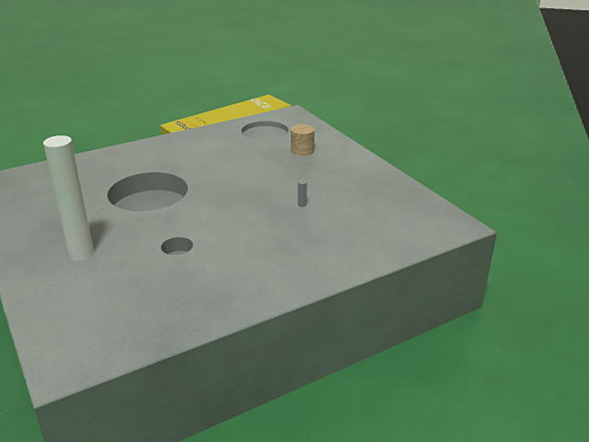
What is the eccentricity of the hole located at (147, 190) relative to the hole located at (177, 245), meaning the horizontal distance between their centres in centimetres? About 5.1 centimetres.
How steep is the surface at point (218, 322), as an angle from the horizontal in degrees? About 0 deg.
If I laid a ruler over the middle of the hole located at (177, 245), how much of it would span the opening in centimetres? About 1.3 centimetres.
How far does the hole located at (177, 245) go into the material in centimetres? About 0.7 centimetres.
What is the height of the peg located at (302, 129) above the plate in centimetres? About 1.3 centimetres.
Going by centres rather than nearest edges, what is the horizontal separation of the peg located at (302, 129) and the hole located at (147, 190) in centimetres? About 8.6 centimetres.
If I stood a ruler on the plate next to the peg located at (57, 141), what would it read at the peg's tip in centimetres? About 5.0 centimetres.
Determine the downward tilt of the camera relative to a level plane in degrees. About 32 deg.
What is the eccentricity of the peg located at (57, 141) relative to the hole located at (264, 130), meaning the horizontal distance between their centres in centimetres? About 14.1 centimetres.
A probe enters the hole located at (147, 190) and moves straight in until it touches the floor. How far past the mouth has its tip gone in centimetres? About 1.0 centimetres.
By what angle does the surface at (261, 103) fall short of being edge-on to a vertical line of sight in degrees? About 90 deg.
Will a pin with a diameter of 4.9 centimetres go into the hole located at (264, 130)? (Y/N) N.
